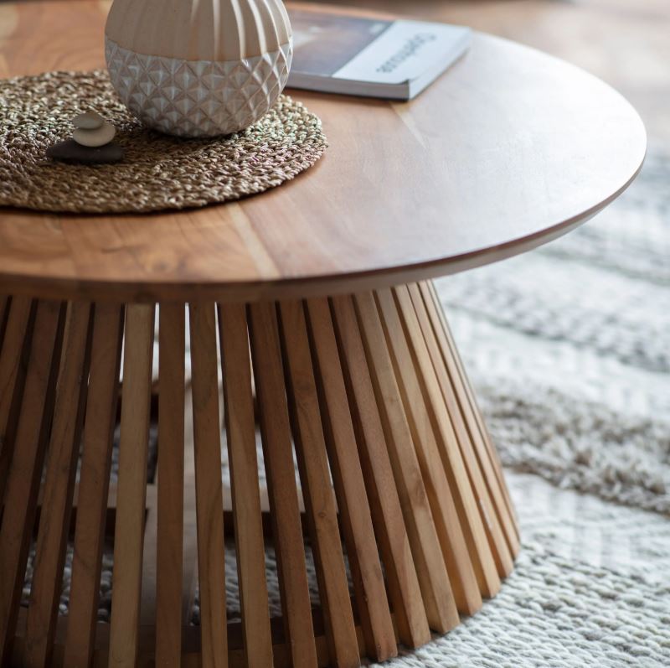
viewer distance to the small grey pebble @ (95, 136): 110.1 centimetres.
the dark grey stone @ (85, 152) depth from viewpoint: 109.1 centimetres.
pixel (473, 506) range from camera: 128.4 centimetres.
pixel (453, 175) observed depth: 110.9 centimetres.
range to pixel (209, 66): 110.2 centimetres.
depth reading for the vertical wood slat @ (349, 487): 117.2 centimetres.
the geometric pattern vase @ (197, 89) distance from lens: 110.6 centimetres.
